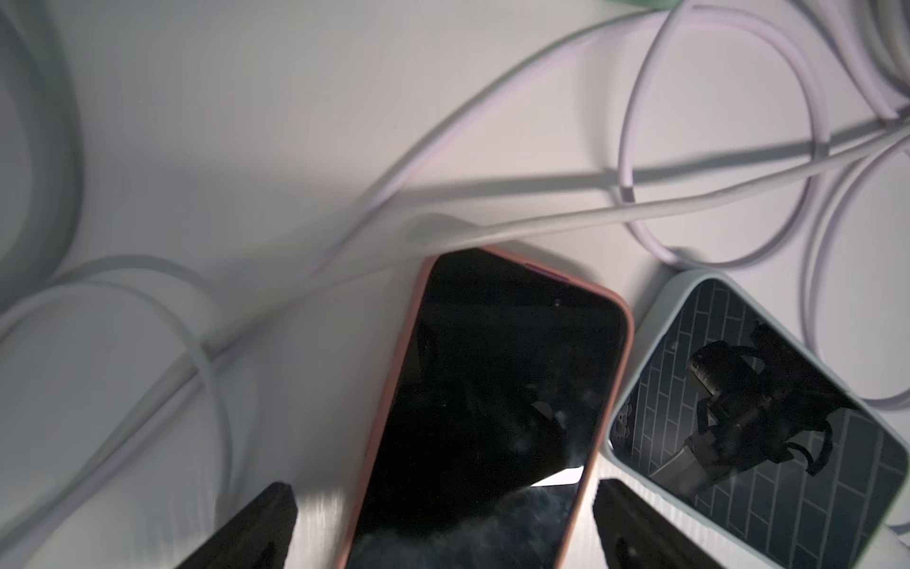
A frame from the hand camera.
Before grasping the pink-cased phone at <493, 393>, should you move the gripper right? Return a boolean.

True

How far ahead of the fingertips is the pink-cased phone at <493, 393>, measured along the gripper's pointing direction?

Around 1.3 cm forward.

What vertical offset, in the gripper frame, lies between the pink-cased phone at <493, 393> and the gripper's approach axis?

Offset is 1.8 cm up.

